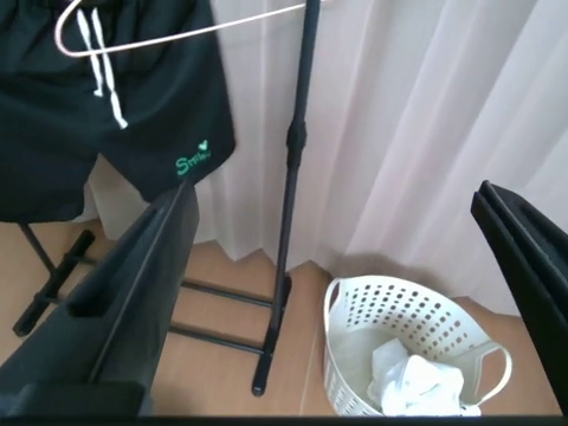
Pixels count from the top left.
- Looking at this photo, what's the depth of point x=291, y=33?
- 31.2 in
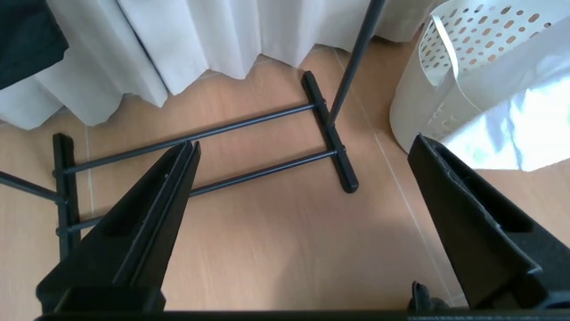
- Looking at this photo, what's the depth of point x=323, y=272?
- 29.3 in
